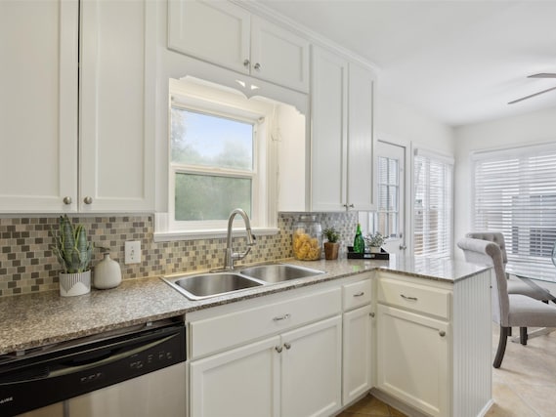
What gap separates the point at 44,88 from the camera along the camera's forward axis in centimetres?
122

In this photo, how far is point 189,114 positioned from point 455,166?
4.01 m

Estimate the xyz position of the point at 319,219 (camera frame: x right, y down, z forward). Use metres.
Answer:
(0.35, 0.09, 2.64)

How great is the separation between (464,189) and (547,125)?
1179 mm

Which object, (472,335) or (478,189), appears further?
(478,189)

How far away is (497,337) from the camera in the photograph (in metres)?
3.05

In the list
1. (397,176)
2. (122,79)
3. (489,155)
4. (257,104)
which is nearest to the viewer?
(122,79)

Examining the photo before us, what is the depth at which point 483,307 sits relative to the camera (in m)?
1.92

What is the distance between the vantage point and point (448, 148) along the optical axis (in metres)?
4.33

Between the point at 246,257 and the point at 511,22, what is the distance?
236cm

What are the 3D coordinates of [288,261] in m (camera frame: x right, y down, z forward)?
(0.08, 0.40, 2.30)

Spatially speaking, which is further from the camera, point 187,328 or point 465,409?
point 465,409

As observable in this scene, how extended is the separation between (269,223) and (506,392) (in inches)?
82.3

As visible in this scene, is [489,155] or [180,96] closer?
[180,96]

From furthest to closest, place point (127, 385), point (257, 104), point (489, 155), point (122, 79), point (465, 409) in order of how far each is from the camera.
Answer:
point (489, 155), point (257, 104), point (465, 409), point (122, 79), point (127, 385)

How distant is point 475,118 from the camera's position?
4033mm

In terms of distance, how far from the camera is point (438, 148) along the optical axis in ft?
13.6

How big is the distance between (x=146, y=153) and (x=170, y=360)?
907mm

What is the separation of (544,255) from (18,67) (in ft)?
16.4

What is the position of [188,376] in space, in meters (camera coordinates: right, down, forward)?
(-0.36, 0.67, 1.23)

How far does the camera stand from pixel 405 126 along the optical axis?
360cm

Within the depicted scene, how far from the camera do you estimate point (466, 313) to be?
1760 mm

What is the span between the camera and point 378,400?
2.07 m
